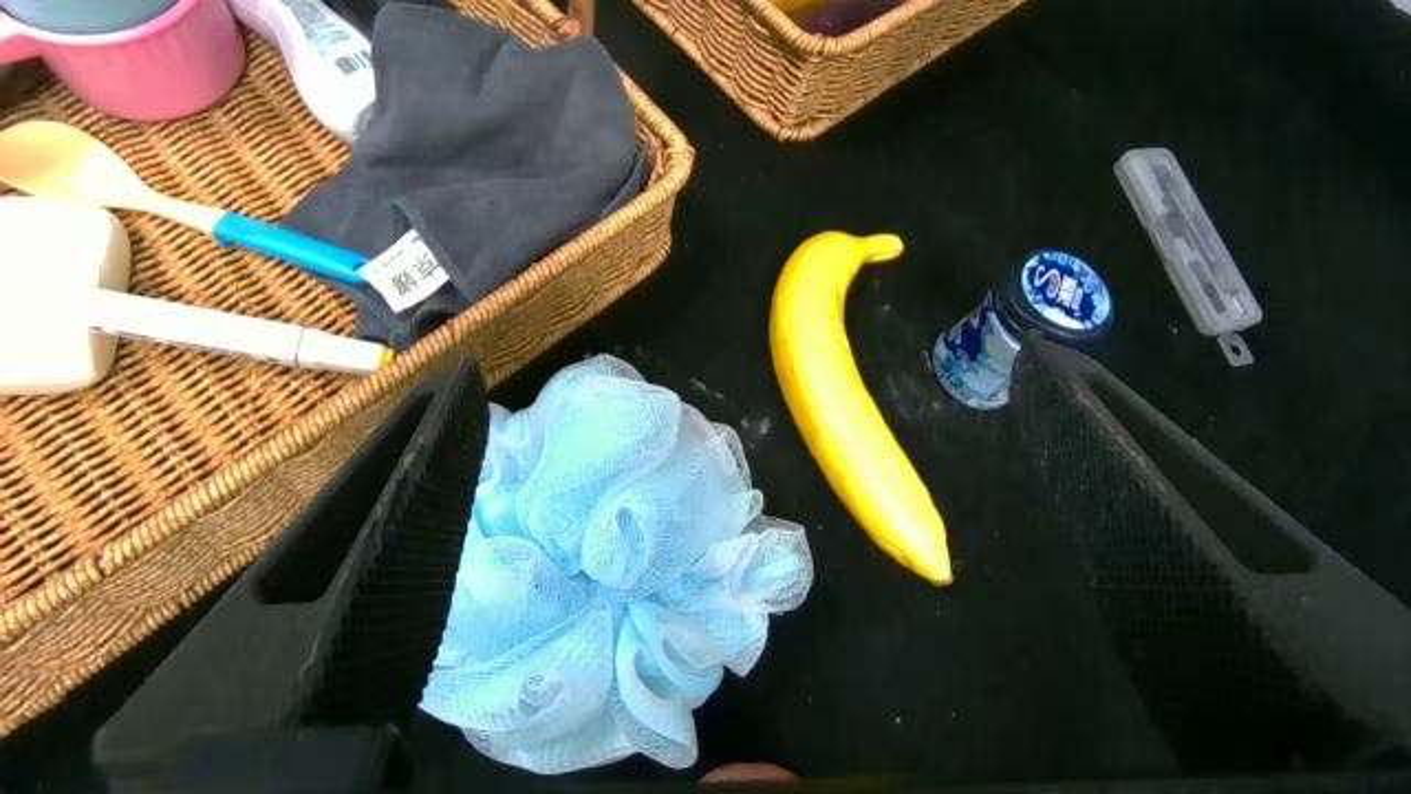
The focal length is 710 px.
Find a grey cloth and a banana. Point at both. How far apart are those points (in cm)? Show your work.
Grey cloth: pixel (497, 157), depth ~ 32.2 cm
Banana: pixel (869, 473), depth ~ 31.8 cm
Difference across the image ~ 22.0 cm
Depth difference = 32.2 - 31.8 = 0.4 cm
Straight-line distance = sqrt(difference across the image**2 + depth difference**2) = sqrt(22.0**2 + 0.4**2) = 22.0 cm
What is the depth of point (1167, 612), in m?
0.083
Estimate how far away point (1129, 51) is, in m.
0.501
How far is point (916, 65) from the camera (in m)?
0.453
